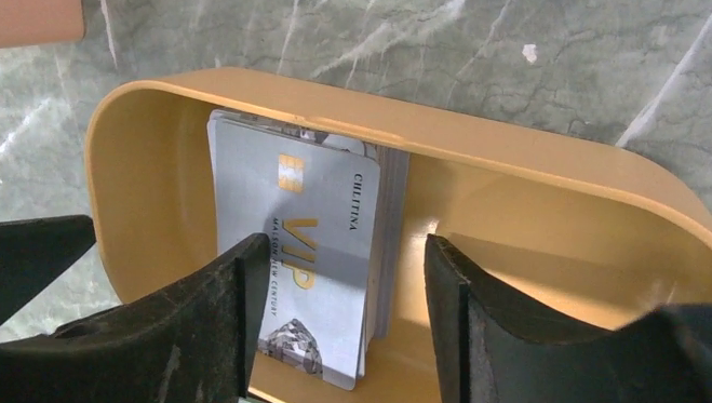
Operator: Estimate, in the real 3D scene, the distance from the orange tray near (505, 152) to the credit cards near (321, 212). [centimetres]
Robot: Approximately 5.7 cm.
Operator: How far from the camera would you say the orange tray near (505, 152) is (centimetres)?
Robot: Approximately 10.3 cm.
Operator: Going by depth from the camera, is the credit cards near (321, 212) the nearer one relative to the point at (405, 325)? Yes or no?
Robot: Yes.
Operator: Which of the point at (46, 89) or the point at (262, 371) is the shorter distance from the camera?
Robot: The point at (262, 371).
Operator: What distance separates the point at (30, 89) from the camera (centimetres)?
Robot: Approximately 22.1 cm.
Operator: Estimate depth: the point at (364, 391). [centimetres]
Robot: Approximately 16.5 cm.
Operator: Check whether the distance from the camera to the point at (339, 308) is below 30 cm. Yes or no?
Robot: Yes.
Operator: What's the distance between the point at (30, 89) and the point at (529, 259) (centimetres)?
Robot: Approximately 23.2 cm.
